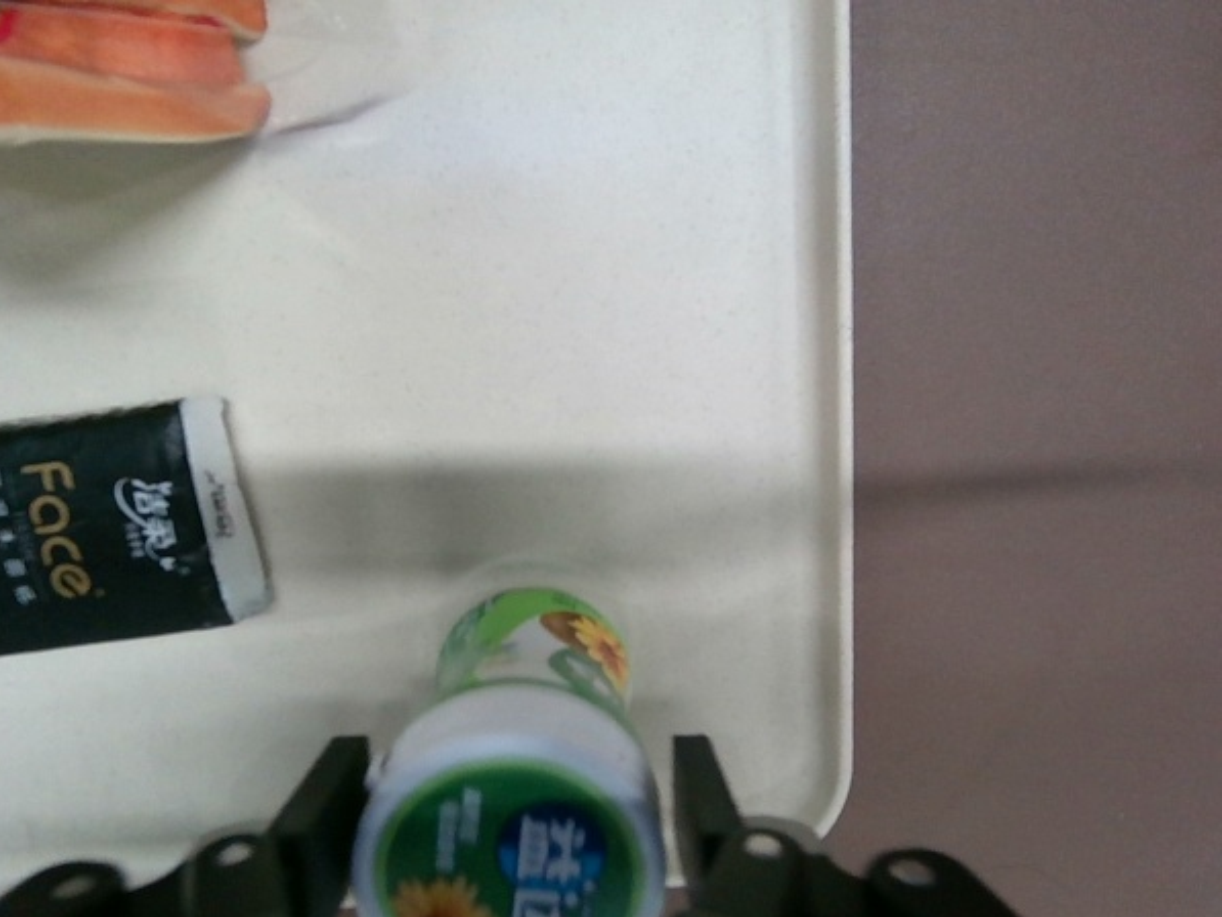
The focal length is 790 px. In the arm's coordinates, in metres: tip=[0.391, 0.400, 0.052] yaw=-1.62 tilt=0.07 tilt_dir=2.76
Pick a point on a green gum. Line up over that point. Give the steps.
Green gum: pixel (520, 821)
Spot straight below the gripper: (526, 763)
Offset right in the image ≈ 0.001 m
Offset up in the image ≈ 0.003 m
Image right, in the arm's axes = (cos(yaw), sin(yaw)) = (cos(-1.62), sin(-1.62)) = (-0.049, -0.999)
Image up, in the arm's axes = (-sin(yaw), cos(yaw)) = (0.999, -0.049)
Move = offset right × image right + offset up × image up = 0.001 × (-0.049, -0.999) + 0.003 × (0.999, -0.049) = (0.003, -0.001) m
Target = tip + move = (0.391, 0.400) + (0.003, -0.001) = (0.394, 0.399) m
Distance to move = √(0.003² + (-0.001)²) = 0.003 m
Lined up before the move (within 0.02 m)? 0.003 < 0.02, so yes
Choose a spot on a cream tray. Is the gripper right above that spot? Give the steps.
Cream tray: pixel (588, 269)
Spot straight below the gripper: (526, 763)
Offset right in the image ≈ 0.013 m
Offset up in the image ≈ 0.098 m
Image right, in the arm's axes = (cos(yaw), sin(yaw)) = (cos(-1.62), sin(-1.62)) = (-0.049, -0.999)
Image up, in the arm's axes = (-sin(yaw), cos(yaw)) = (0.999, -0.049)
Move = offset right × image right + offset up × image up = 0.013 × (-0.049, -0.999) + 0.098 × (0.999, -0.049) = (0.097, -0.018) m
Target = tip + move = (0.391, 0.400) + (0.097, -0.018) = (0.488, 0.382) m
Distance to move = √(0.097² + (-0.018)²) = 0.099 m
Lined up (within 0.02 m)? 0.099 ≥ 0.02, so no
